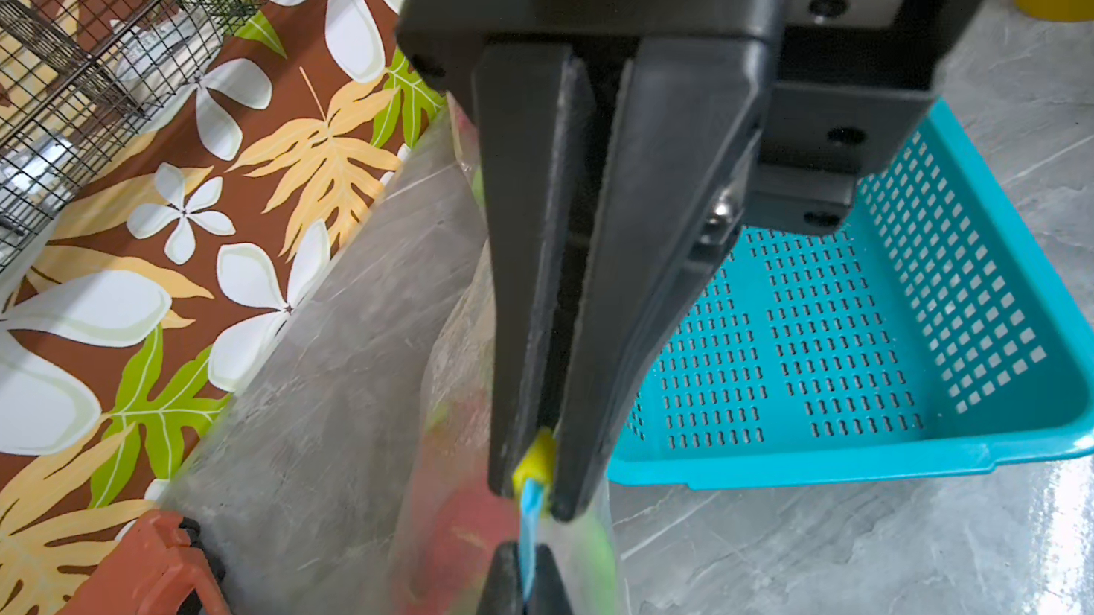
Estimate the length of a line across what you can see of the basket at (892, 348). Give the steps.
Actual span ≈ 22.5 cm
Edges: (691, 487), (1045, 258)
Span in the image = √((1045 − 691)² + (487 − 258)²) = 422 px
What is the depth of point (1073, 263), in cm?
36.0
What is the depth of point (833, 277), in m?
0.41
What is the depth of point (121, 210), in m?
0.49
